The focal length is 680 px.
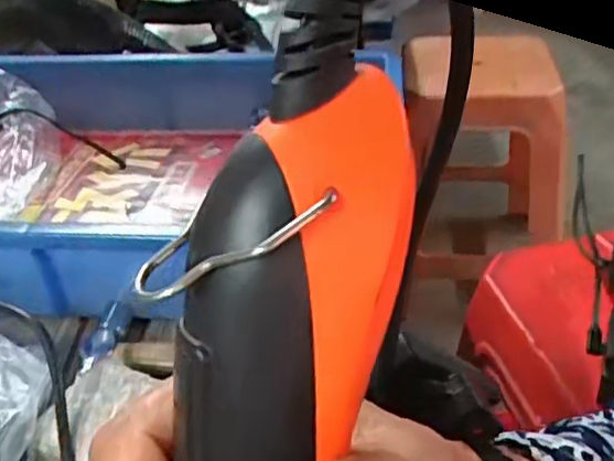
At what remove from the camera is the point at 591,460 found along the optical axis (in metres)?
0.28

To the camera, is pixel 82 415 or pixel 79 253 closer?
pixel 82 415

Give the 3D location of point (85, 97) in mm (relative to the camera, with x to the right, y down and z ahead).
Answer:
(-218, -131, 682)

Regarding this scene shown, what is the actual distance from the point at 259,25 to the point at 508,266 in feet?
1.44

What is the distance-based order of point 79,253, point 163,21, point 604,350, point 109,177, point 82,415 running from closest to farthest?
point 82,415 < point 79,253 < point 604,350 < point 109,177 < point 163,21

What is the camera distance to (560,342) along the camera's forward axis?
1.991ft

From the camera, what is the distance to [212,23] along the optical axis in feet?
2.98

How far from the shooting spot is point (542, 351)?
0.60 m

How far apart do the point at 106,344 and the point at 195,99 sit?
308 mm

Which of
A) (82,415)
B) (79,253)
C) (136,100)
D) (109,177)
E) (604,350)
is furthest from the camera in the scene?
(136,100)

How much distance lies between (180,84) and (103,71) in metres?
0.08

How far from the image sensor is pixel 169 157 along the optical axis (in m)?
0.62

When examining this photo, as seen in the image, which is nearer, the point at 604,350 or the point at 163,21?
the point at 604,350

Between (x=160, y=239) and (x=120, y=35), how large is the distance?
403mm

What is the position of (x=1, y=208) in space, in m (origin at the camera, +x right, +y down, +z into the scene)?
(-0.239, -0.017, 0.546)

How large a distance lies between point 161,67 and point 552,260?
0.43 m

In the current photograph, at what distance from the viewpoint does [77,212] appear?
552 mm

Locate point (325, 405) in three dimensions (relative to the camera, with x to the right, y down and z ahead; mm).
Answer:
(4, 33, 128)

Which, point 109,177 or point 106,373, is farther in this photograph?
point 109,177

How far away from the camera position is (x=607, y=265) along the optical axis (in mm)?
614

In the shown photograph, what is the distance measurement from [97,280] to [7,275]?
0.193 feet

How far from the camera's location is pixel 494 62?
113.9 centimetres

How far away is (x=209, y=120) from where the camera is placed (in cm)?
69.7
